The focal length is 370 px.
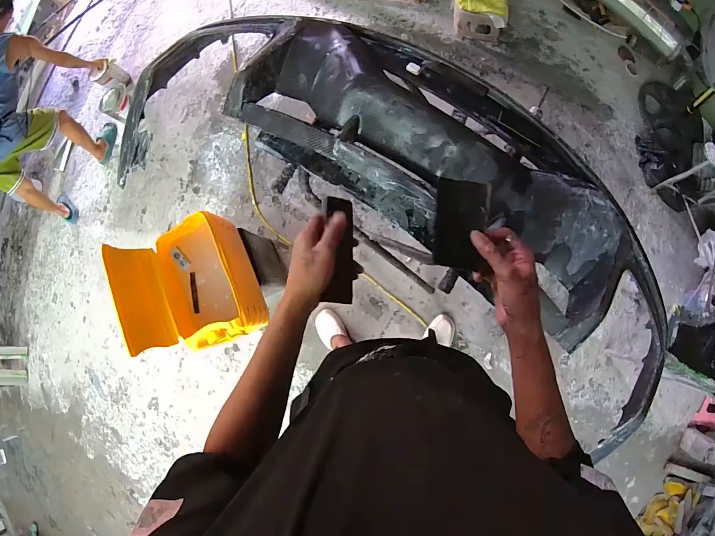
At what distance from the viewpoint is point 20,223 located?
198.7 cm

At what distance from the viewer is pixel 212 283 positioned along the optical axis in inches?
46.07

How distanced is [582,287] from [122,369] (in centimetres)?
212.7

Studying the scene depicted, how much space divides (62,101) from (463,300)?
9.795 ft

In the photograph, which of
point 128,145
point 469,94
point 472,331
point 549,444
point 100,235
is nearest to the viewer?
point 549,444

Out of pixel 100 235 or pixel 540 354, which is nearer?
pixel 540 354

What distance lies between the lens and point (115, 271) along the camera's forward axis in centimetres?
92.4

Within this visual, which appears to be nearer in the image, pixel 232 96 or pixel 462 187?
pixel 462 187

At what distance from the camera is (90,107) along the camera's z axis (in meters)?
1.944

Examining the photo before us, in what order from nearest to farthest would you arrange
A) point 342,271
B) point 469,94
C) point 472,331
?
point 342,271
point 469,94
point 472,331

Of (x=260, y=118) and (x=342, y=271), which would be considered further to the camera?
(x=260, y=118)

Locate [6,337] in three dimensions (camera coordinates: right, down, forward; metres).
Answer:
(-2.968, 0.529, 2.076)

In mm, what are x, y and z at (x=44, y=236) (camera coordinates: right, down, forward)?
(-2160, -277, 1916)

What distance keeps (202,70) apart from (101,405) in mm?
2073

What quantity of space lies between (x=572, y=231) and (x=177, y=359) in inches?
67.62

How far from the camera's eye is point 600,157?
1389 millimetres

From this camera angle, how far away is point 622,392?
48.05 inches

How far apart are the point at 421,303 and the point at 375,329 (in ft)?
0.691

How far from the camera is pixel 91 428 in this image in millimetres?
1769

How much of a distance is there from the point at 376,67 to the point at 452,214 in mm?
382

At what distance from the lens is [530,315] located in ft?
1.372

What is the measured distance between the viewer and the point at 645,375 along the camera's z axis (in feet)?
2.403

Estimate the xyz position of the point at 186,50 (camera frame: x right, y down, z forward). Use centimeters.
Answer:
(-49.5, -68.5, 91.3)
